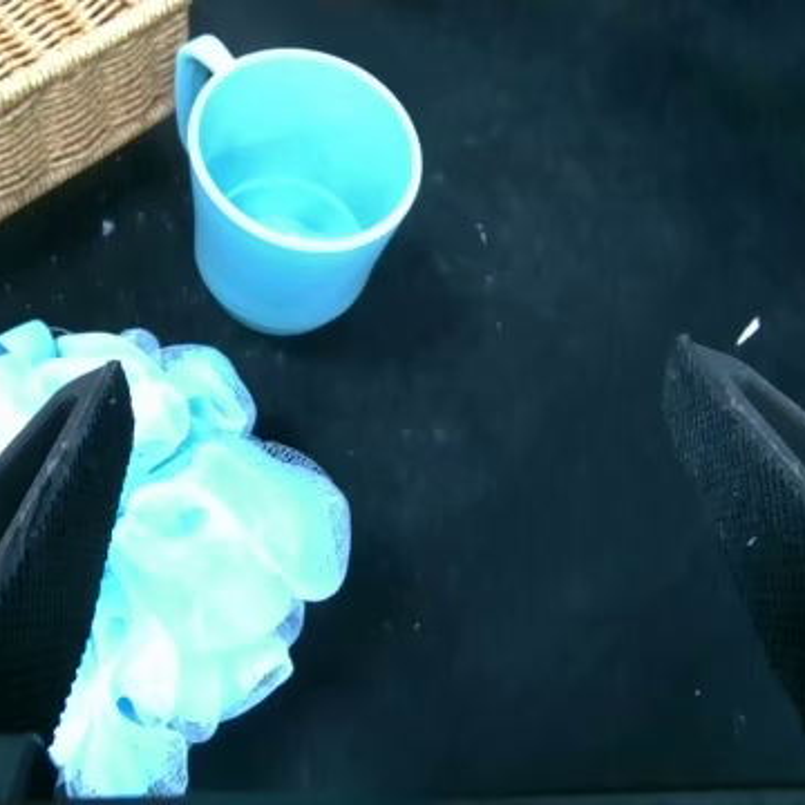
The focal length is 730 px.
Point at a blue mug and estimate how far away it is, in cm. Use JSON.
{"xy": [296, 130], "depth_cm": 28.1}
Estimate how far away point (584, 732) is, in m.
0.288
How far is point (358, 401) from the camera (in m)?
0.315
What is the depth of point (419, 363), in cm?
32.6
